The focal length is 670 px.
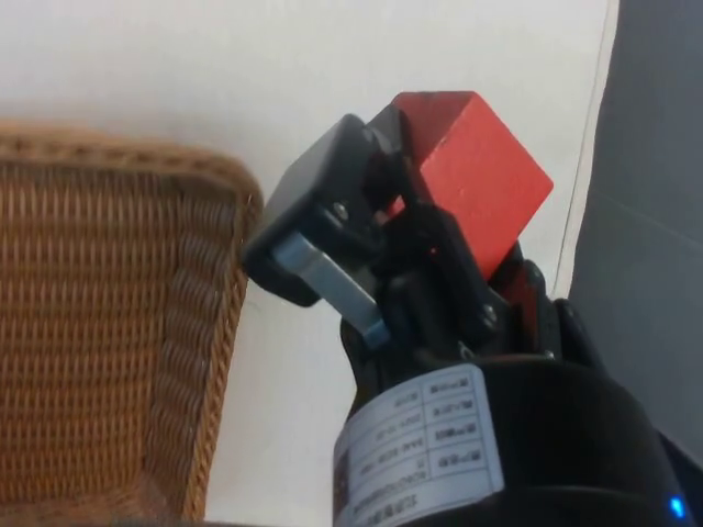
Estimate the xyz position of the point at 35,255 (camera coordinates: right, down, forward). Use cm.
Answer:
(-17.4, -1.1, 36.8)

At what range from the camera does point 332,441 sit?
549 millimetres

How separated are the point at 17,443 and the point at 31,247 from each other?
0.136 m

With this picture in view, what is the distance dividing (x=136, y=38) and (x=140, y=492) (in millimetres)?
302

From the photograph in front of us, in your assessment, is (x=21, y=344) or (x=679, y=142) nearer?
(x=21, y=344)

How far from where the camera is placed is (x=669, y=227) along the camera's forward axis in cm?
121.5

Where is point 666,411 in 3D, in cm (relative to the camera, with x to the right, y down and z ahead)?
(61.5, 26.8, 132.8)

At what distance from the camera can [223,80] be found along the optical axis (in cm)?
37.9

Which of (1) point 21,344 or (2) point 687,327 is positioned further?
(2) point 687,327

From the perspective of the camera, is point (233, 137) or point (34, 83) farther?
point (233, 137)

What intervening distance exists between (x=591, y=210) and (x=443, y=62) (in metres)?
1.037

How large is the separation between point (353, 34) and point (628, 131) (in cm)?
99.4

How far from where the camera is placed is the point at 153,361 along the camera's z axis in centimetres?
43.2

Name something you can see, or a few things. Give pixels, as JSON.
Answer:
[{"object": "red cube", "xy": [471, 175]}]

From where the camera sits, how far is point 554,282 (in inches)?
22.47

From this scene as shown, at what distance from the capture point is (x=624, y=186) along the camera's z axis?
4.218ft

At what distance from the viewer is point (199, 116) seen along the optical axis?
38.3cm

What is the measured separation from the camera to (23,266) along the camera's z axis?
14.45 inches
